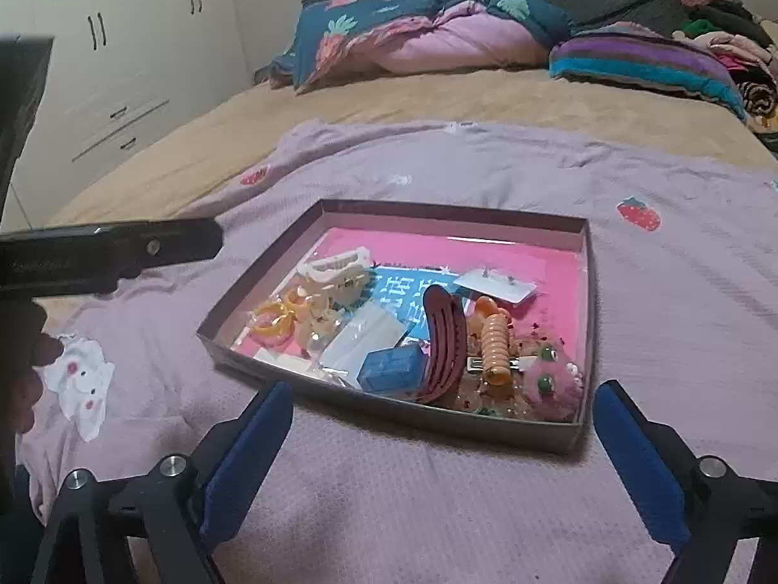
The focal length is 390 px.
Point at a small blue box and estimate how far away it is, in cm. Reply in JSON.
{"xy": [390, 369], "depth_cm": 24.6}
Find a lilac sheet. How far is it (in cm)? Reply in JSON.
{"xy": [387, 556], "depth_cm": 18.1}
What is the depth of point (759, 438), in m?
0.192
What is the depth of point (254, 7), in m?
2.039
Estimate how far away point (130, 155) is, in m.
1.659
